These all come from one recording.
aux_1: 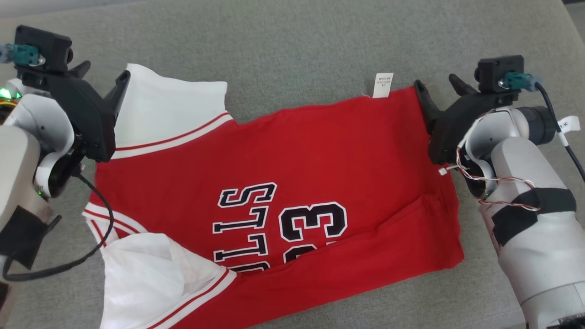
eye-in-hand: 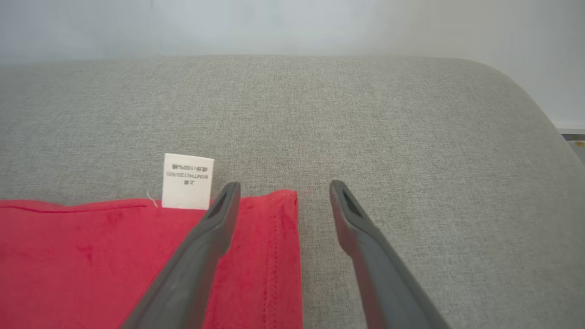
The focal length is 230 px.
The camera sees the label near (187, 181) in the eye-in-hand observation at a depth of twelve centimetres.
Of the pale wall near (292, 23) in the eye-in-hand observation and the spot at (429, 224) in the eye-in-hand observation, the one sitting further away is the pale wall near (292, 23) in the eye-in-hand observation.
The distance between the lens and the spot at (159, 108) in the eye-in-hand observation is nineteen centimetres.
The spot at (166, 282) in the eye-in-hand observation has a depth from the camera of six centimetres.
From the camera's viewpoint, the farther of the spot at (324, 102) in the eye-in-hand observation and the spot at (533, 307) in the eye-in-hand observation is the spot at (324, 102) in the eye-in-hand observation.
